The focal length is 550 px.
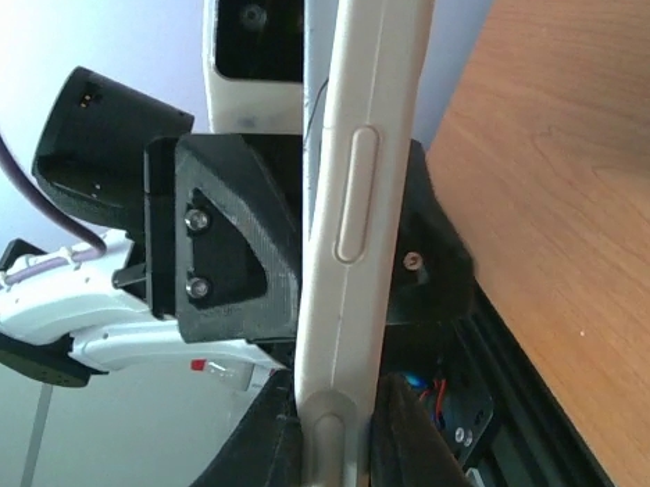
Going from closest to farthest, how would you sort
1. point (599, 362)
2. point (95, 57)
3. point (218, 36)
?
1. point (218, 36)
2. point (599, 362)
3. point (95, 57)

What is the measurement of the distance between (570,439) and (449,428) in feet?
0.36

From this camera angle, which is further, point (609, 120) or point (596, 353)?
point (609, 120)

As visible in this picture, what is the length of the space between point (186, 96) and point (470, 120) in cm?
32.6

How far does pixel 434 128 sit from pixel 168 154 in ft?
1.82

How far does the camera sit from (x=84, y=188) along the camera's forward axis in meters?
0.24

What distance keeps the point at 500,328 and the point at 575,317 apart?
3.16 inches

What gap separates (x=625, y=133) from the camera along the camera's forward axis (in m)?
0.31

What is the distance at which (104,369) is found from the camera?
497 millimetres

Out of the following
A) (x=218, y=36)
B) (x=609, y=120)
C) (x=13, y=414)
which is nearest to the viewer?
(x=218, y=36)

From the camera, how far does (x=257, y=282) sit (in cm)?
16.1

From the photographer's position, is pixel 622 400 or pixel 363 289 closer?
pixel 363 289

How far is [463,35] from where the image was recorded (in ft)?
2.07

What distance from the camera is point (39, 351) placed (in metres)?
0.46

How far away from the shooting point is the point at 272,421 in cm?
7.4

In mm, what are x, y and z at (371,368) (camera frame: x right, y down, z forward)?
(6, 17, 76)

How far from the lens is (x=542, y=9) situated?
1.443 feet

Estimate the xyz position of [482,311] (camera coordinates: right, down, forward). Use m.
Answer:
(0.121, 0.052, 0.419)

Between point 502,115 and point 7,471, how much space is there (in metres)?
1.04

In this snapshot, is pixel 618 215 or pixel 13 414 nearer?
pixel 618 215

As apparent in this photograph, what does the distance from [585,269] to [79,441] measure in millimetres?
956

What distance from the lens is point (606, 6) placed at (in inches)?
14.08

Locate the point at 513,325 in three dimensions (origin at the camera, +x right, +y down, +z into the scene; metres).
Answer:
(0.129, 0.056, 0.374)
